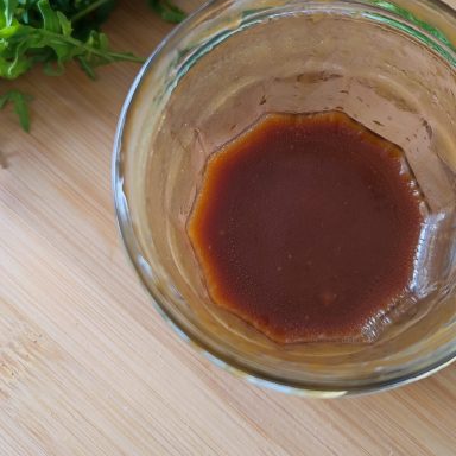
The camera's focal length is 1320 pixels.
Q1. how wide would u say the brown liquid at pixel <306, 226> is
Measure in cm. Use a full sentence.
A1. Side to side, the width of the brown liquid at pixel <306, 226> is about 5.1 centimetres.

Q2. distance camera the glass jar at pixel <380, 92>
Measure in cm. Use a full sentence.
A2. The glass jar at pixel <380, 92> lies at roughly 30.2 centimetres from the camera.

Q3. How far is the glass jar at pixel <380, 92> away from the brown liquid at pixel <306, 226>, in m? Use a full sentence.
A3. The glass jar at pixel <380, 92> and the brown liquid at pixel <306, 226> sit about 0.036 metres from each other.

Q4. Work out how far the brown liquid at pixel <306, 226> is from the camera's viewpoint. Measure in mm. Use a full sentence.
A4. Seen from the camera, the brown liquid at pixel <306, 226> lies at a depth of 293 millimetres.

